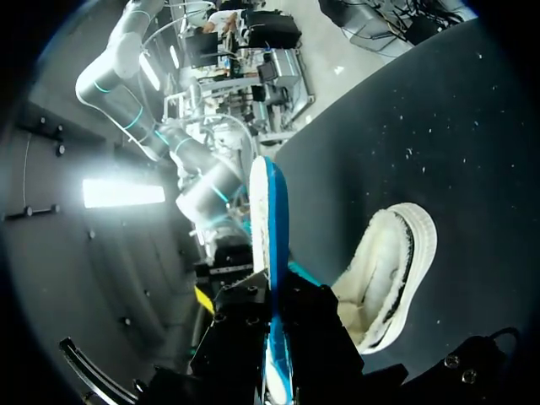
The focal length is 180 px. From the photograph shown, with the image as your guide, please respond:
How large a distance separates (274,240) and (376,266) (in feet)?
0.658

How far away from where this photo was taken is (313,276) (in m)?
0.514

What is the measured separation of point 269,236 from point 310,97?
5.872ft

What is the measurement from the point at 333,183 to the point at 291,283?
25.4cm

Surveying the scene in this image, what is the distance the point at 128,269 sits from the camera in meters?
2.099

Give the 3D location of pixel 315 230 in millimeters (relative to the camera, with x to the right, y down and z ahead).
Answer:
(102, 58, 435)

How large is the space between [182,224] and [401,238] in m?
4.977

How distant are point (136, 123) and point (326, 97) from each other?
1.448 meters

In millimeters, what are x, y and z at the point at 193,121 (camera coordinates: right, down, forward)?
(-774, -812, 1430)

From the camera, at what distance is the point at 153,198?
2.683 m

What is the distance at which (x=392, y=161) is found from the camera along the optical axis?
0.555 ft

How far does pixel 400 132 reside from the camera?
14.5 cm

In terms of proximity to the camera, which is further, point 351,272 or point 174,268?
point 174,268

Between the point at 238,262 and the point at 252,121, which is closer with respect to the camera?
the point at 238,262

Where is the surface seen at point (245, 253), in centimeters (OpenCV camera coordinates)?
(-5.0, 7.7, 28.9)

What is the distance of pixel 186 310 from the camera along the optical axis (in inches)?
130.78

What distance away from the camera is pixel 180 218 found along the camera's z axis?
4.283 meters

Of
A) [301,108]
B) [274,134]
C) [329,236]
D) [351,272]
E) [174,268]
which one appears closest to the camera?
[351,272]

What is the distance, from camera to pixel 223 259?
27.2 centimetres

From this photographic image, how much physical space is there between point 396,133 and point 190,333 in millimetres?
4223

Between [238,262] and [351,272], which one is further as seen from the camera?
[238,262]

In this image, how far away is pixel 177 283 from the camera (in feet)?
12.179

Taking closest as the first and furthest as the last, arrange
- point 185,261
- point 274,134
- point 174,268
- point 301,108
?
point 274,134 < point 301,108 < point 174,268 < point 185,261
